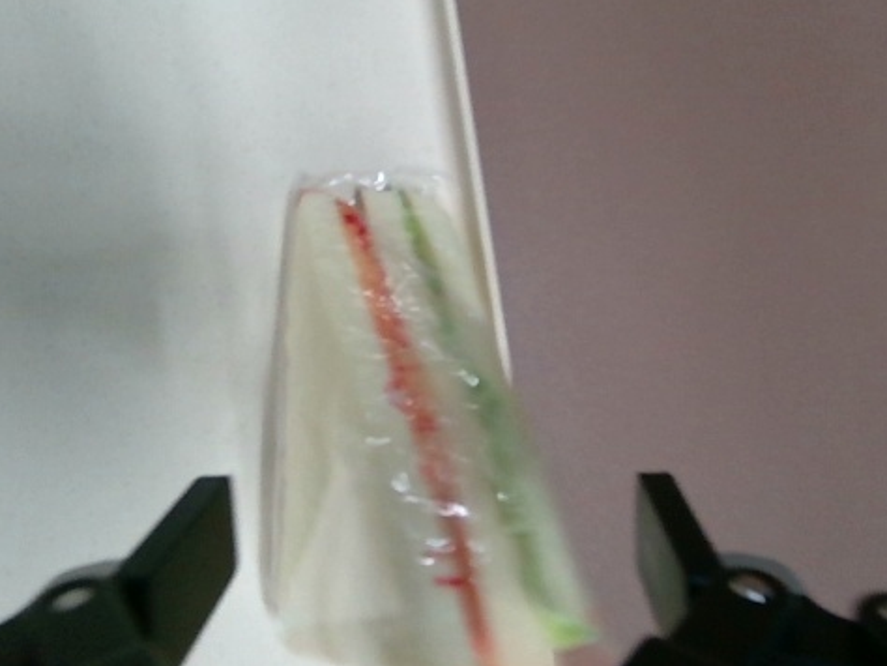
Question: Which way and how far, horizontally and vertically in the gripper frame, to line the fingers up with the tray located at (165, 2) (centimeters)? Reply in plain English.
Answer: Shift 9.4 cm left and 11.8 cm up.

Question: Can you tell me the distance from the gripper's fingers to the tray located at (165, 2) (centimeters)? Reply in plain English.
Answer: 17.5 cm, roughly.

